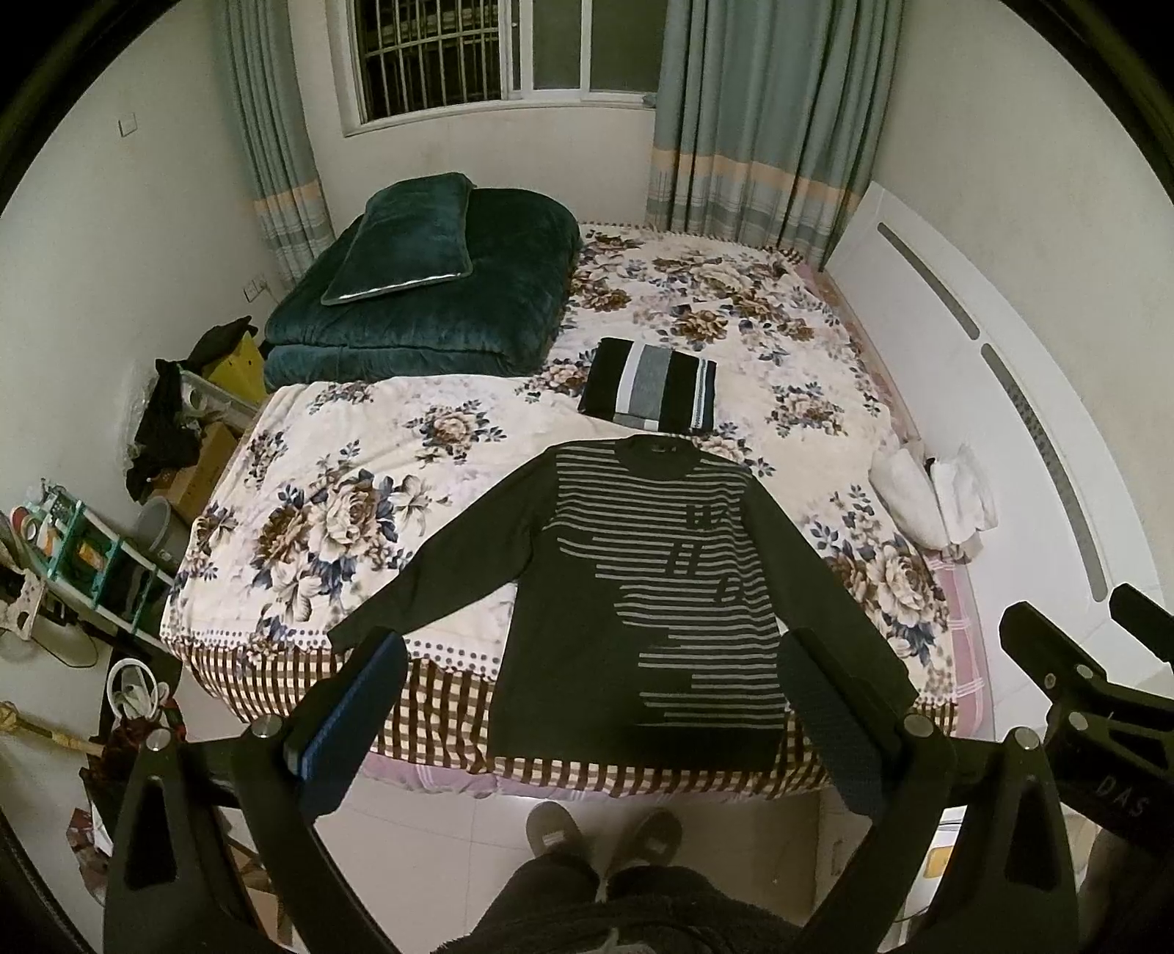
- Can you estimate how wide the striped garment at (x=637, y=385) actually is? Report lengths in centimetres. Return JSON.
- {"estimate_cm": 28.4}
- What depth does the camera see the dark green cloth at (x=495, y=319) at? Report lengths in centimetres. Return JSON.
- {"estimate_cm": 95.0}
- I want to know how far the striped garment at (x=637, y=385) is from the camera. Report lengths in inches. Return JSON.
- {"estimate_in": 37.8}
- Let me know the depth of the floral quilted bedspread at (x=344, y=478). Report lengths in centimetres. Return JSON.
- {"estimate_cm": 84.8}
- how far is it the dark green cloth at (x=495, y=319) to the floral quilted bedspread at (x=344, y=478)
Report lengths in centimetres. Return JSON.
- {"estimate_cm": 48.5}
